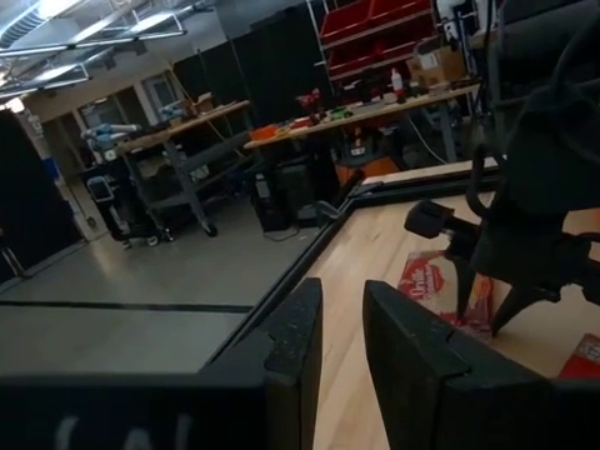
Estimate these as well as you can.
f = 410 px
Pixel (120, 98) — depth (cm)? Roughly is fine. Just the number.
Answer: 518
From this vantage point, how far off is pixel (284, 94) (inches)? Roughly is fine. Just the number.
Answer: 184
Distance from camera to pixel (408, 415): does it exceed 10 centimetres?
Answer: no
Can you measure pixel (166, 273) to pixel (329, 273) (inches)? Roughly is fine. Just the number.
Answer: 121
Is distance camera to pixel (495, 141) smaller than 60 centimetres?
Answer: yes
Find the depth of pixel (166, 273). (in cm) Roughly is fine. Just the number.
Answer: 343
